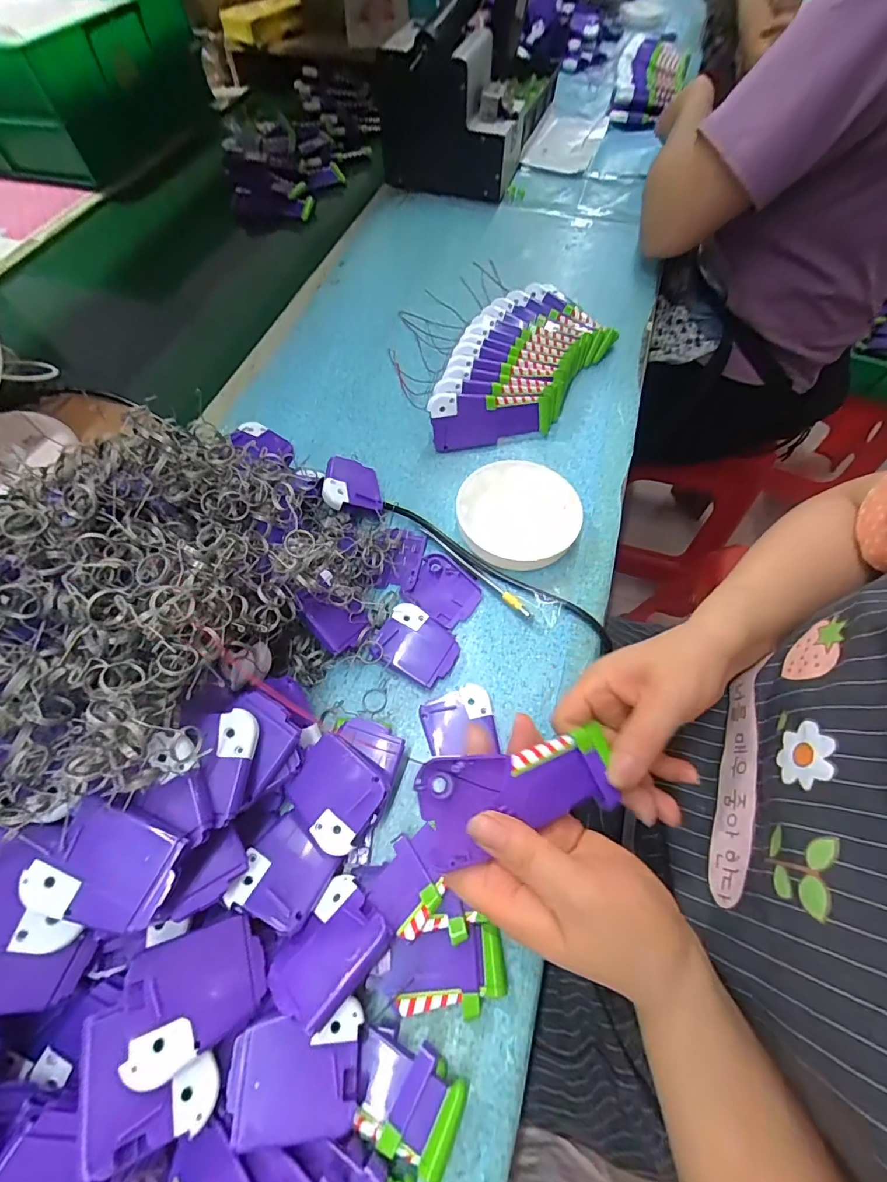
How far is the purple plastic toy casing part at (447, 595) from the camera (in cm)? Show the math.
Opposite edges: (420, 565), (477, 606)
Real span ≈ 5.9 cm
Span in pixels = √((477 - 420)² + (606 - 565)²) = 70 px
Focal length ≈ 460 px
Depth = focal length × real span / span in pixels = 460 × 5.9 / 70 = 38.8 cm
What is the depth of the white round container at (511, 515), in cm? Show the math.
Opposite edges: (455, 513), (583, 513)
Real span ≈ 11.5 cm
Span in pixels = 583 - 455 = 128 px
Depth = focal length × real span / span in pixels = 460 × 11.5 / 128 = 41.3 cm
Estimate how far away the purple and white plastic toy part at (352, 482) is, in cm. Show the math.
Opposite edges: (321, 488), (380, 489)
Real span ≈ 5.4 cm
Span in pixels = √((380 - 321)² + (489 - 488)²) = 59 px
Depth = focal length × real span / span in pixels = 460 × 5.4 / 59 = 42.1 cm
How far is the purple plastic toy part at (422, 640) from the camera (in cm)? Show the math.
Opposite edges: (383, 624), (452, 668)
Real span ≈ 6.4 cm
Span in pixels = √((452 - 383)² + (668 - 624)²) = 82 px
Depth = focal length × real span / span in pixels = 460 × 6.4 / 82 = 35.9 cm
